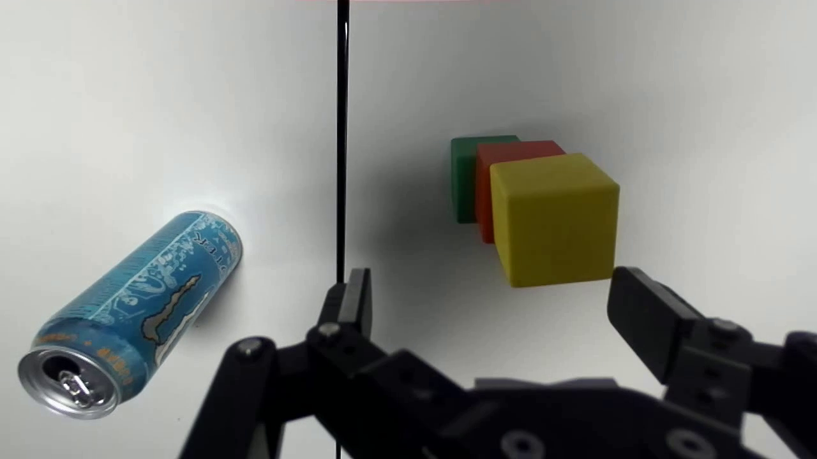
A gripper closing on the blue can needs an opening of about 0.063 metres.
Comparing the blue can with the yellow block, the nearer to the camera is the yellow block.
